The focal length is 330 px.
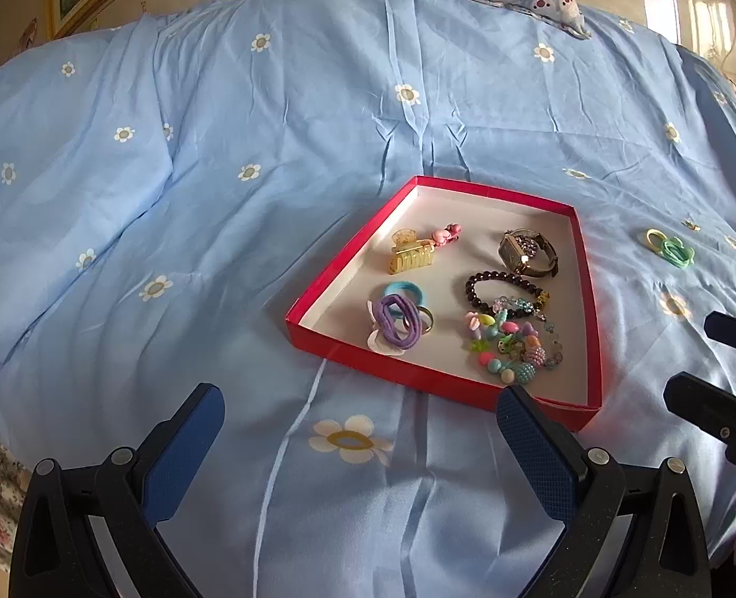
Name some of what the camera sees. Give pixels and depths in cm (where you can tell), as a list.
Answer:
- watch [529,254]
- small gold ring [689,225]
- dark bead bracelet [504,291]
- shallow red tray [592,317]: 20.0 cm

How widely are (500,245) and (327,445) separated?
0.235 m

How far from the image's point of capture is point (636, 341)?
191 millimetres

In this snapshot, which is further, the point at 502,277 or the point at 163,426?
the point at 502,277

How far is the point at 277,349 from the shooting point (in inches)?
8.96

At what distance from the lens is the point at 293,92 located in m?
0.522

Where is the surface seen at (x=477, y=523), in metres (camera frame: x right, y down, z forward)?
(0.055, 0.110, 0.126)

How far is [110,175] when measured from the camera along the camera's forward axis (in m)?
0.469

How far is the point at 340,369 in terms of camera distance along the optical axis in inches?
8.47

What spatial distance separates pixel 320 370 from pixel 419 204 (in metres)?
0.260

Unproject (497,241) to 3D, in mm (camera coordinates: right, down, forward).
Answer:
(138, -61, 324)

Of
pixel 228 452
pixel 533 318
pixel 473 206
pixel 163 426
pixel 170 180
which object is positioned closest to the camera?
pixel 163 426

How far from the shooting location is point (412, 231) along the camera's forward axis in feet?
0.964

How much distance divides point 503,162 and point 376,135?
224 millimetres

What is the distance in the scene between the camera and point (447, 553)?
116 mm

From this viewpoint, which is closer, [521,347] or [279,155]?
[521,347]

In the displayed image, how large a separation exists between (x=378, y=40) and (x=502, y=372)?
59.7cm

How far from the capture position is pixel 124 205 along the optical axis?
485 mm
